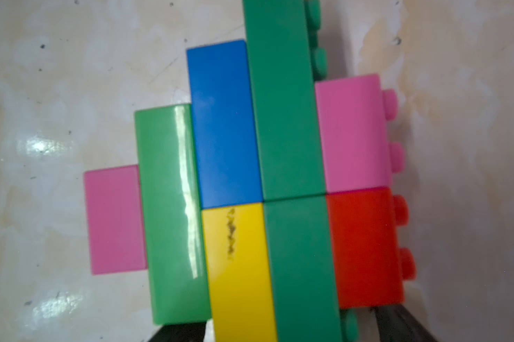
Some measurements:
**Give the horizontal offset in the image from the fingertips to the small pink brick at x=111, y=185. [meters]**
Left by 0.06 m.

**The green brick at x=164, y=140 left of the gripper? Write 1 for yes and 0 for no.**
1

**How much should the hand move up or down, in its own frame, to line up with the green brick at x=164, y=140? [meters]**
Up by 0.06 m.

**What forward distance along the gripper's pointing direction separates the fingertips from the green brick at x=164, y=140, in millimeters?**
Approx. 8 mm.

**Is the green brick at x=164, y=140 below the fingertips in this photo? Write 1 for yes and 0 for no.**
0.

